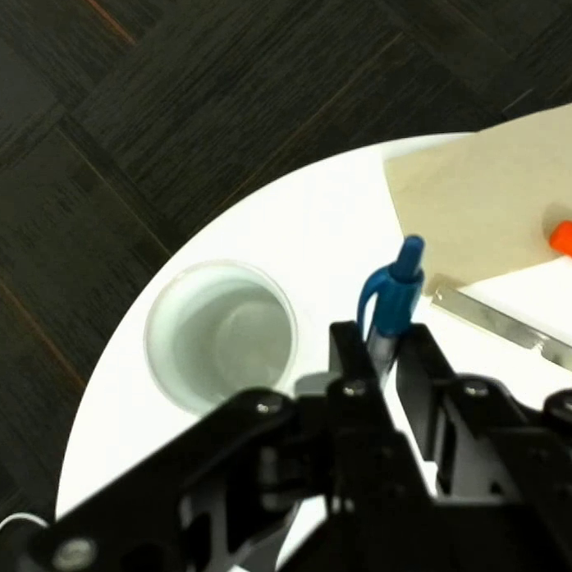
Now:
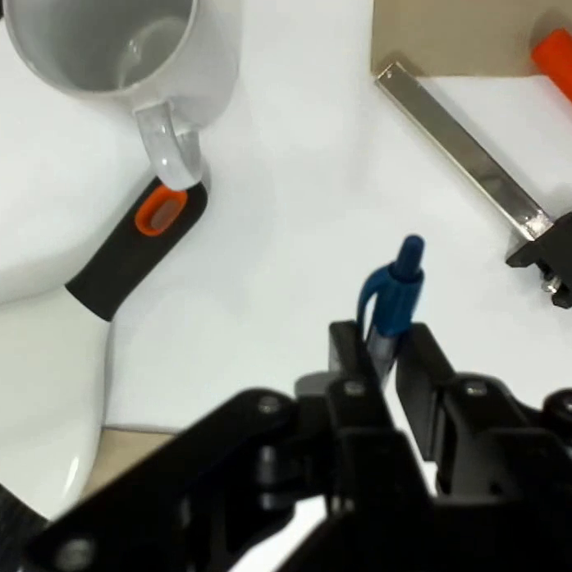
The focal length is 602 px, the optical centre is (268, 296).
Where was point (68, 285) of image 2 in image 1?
hidden
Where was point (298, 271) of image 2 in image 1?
hidden
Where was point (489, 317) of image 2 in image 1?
out of view
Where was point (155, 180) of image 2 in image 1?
hidden
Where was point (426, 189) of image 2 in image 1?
[504, 376]
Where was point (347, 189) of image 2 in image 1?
hidden
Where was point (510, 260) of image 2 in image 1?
out of view
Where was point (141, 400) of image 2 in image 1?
out of view
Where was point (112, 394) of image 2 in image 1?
out of view
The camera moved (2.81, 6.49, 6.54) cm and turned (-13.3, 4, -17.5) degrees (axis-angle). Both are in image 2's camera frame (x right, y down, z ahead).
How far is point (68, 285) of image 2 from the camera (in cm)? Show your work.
In image 1: hidden, so can't triangulate
Estimated depth ≈ 36.4 cm
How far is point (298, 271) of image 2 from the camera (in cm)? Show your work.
In image 1: hidden, so can't triangulate
Estimated depth ≈ 37.7 cm
